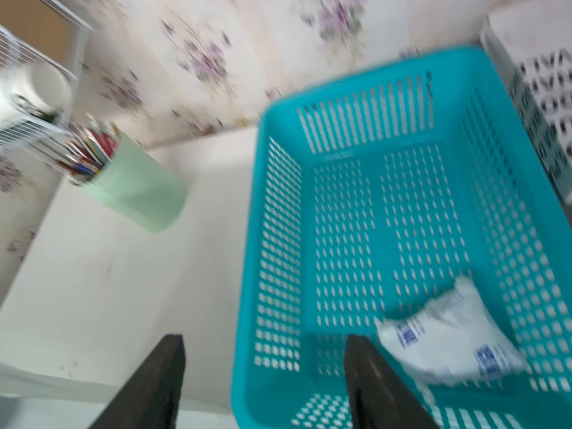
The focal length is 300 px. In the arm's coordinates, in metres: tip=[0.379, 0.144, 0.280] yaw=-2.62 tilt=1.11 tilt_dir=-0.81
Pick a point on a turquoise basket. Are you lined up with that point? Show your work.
Turquoise basket: at (405, 195)
Where the gripper would land if it went straight down: (375, 385)
Offset right in the image: about 0.074 m
Offset up in the image: about 0.189 m
Image right, in the arm's axes = (cos(yaw), sin(yaw)) = (cos(-2.62), sin(-2.62)) = (-0.867, -0.498)
Image up, in the arm's axes = (-sin(yaw), cos(yaw)) = (0.498, -0.867)
Move = offset right * image right + offset up * image up = 0.074 * (-0.867, -0.498) + 0.189 * (0.498, -0.867) = (0.030, -0.201) m
New position = tip + move = (0.379, 0.144) + (0.030, -0.201) = (0.409, -0.057) m
Distance to move = sqrt(0.030^2 + (-0.201)^2) = 0.203 m
Lined up (within 0.02 m)? 0.203 >= 0.02, so no
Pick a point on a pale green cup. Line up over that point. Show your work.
Pale green cup: at (133, 185)
Where the gripper would land if it went straight down: (375, 385)
Offset right in the image: about -0.296 m
Offset up in the image: about 0.239 m
Image right, in the arm's axes = (cos(yaw), sin(yaw)) = (cos(-2.62), sin(-2.62)) = (-0.867, -0.498)
Image up, in the arm's axes = (-sin(yaw), cos(yaw)) = (0.498, -0.867)
Move = offset right * image right + offset up * image up = -0.296 * (-0.867, -0.498) + 0.239 * (0.498, -0.867) = (0.376, -0.060) m
New position = tip + move = (0.379, 0.144) + (0.376, -0.060) = (0.755, 0.084) m
Distance to move = sqrt(0.376^2 + (-0.060)^2) = 0.381 m
Lined up already (within 0.02 m)? 0.381 >= 0.02, so no
